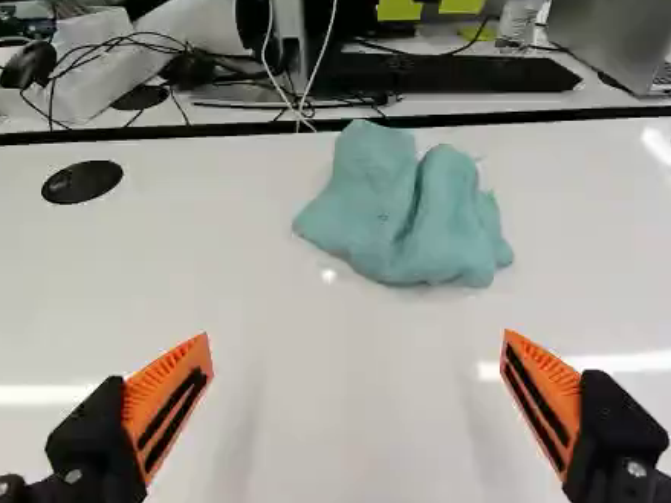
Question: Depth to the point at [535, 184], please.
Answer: 43.7 cm

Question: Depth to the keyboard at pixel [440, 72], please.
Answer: 59.9 cm

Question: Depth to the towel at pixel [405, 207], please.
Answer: 36.4 cm

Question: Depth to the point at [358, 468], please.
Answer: 22.8 cm

